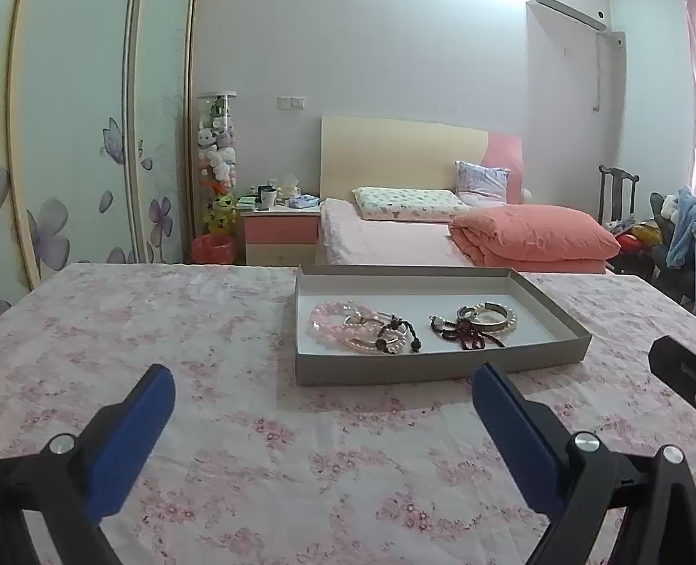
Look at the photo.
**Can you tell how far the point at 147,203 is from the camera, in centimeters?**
154.0 centimeters.

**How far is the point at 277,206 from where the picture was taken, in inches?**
83.4 inches.

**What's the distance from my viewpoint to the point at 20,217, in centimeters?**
62.1 centimeters.

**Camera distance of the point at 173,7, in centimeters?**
143.4 centimeters.

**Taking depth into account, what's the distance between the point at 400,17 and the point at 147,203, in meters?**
1.989 meters.

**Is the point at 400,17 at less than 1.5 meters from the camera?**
No.

